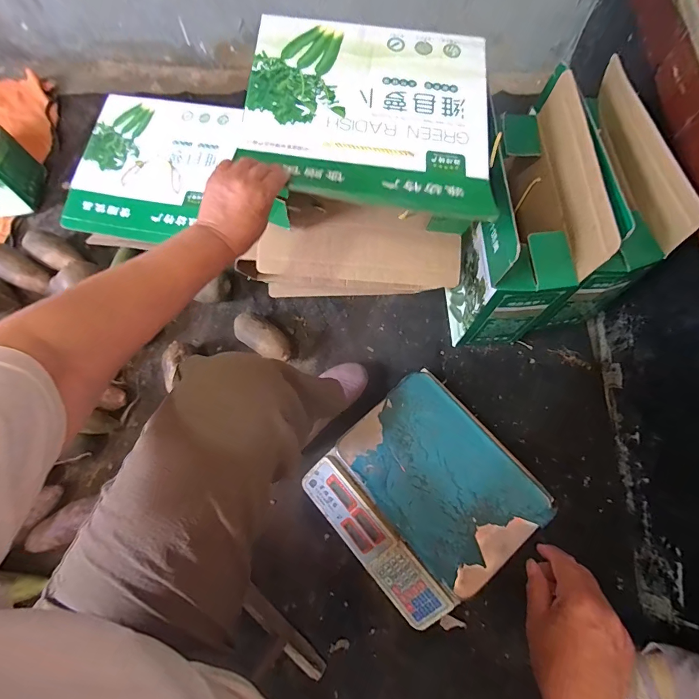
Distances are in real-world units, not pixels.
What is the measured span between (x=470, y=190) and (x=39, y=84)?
4.086 feet

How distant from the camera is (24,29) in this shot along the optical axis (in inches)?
41.17

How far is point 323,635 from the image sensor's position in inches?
25.69

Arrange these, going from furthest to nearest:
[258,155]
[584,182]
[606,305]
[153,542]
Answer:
1. [606,305]
2. [584,182]
3. [258,155]
4. [153,542]

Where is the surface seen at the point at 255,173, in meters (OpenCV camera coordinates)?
(-0.105, -0.197, 0.436)

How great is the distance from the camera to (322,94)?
0.550 metres

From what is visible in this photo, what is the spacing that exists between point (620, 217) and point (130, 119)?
0.987 metres

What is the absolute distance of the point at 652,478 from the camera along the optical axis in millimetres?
655

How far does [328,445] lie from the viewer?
2.454ft

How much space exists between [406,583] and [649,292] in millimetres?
667

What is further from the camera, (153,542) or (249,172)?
(249,172)

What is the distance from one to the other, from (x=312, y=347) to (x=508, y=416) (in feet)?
1.422

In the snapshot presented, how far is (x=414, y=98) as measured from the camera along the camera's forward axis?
0.560 meters

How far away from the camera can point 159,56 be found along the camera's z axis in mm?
1086

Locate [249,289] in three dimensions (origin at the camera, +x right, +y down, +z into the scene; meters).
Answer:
(-0.229, -0.137, 0.889)

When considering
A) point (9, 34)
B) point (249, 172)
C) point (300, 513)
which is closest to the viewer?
point (249, 172)

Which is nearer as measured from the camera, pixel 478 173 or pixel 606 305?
pixel 478 173

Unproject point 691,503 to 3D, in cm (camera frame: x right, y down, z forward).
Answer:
(51.4, 23.1, 57.6)

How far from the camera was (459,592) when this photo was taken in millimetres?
603

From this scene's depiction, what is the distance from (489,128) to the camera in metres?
0.566

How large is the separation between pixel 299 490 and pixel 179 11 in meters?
1.204

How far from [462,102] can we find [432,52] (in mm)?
98
